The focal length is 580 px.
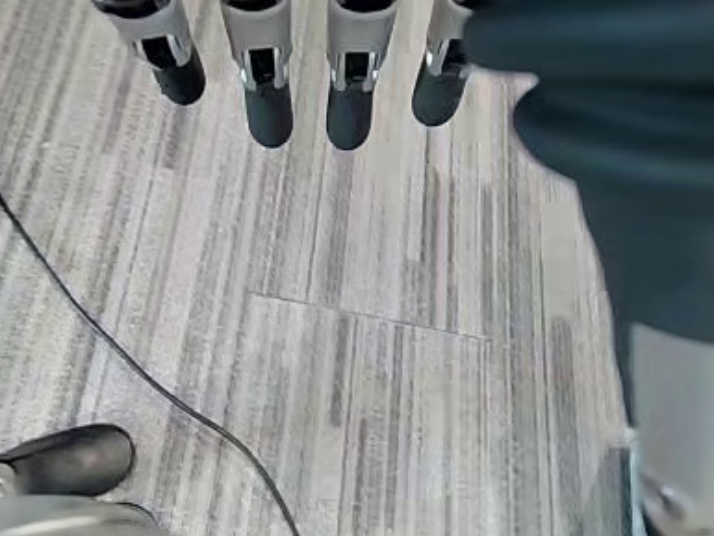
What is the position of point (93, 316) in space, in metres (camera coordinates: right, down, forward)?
(-0.266, 0.049, 0.569)

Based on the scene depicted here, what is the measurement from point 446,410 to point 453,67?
0.574 metres

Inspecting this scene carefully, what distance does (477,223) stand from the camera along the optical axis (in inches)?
30.16

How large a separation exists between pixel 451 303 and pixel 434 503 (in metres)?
0.228

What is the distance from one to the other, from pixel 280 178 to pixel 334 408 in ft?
0.899

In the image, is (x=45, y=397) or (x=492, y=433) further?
(x=492, y=433)

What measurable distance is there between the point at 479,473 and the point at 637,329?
639mm

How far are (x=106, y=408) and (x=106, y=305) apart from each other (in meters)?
0.103

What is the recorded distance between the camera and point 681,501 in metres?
0.075

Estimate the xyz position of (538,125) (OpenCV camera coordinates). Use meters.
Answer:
(0.020, -0.016, 0.064)

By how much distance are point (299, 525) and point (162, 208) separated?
0.362 metres

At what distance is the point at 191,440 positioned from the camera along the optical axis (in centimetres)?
56.7

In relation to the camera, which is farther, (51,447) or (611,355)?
(611,355)

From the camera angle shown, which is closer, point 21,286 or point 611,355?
point 21,286

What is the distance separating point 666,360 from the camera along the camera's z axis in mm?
65

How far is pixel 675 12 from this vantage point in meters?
0.047

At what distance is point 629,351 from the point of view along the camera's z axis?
0.068 meters

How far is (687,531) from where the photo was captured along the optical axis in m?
0.077

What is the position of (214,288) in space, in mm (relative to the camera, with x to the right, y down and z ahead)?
(-156, 22, 619)

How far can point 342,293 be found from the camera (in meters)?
0.667

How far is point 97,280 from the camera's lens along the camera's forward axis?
581 millimetres
